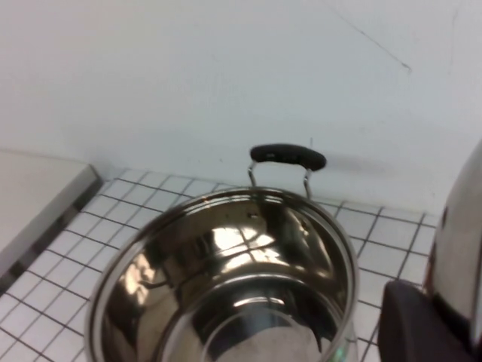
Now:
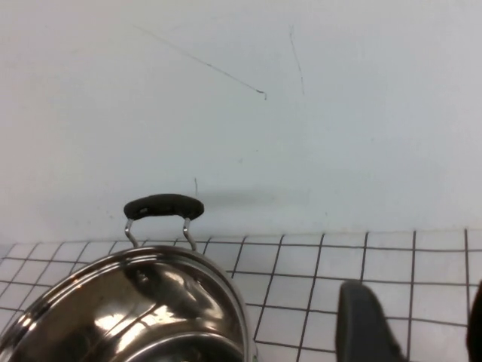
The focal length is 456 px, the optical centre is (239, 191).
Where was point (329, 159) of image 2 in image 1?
[453, 142]
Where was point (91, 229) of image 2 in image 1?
[198, 168]
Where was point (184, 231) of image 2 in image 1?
[305, 181]
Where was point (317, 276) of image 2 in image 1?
[411, 250]
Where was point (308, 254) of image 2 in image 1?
[405, 229]
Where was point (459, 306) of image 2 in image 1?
out of view
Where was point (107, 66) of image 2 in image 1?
[263, 19]
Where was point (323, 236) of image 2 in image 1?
[424, 215]
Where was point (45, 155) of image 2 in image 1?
[179, 93]
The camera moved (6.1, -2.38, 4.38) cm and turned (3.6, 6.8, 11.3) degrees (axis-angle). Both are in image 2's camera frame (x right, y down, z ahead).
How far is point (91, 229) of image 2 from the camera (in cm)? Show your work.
Same point in image 1: (198, 168)
Lens distortion: small
Corrected for the turn = (198, 168) rotated by (-3.6, -6.8, -11.3) degrees = (142, 210)
Parallax in x = 142 - 91 = 51 px
Pixels from centre = 142 - 239 = -97 px
Depth = (focal length · move right - pixels from centre · move ahead) / parallax = (456 · 6.1 - (-97) · 4.38) / 51 = (2781.6 - (-424.86)) / 51 = 3206.46 / 51 = 62.9 cm
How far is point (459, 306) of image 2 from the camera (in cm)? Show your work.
Same point in image 1: out of view, so can't triangulate
Depth by eye ≈ 41.2 cm
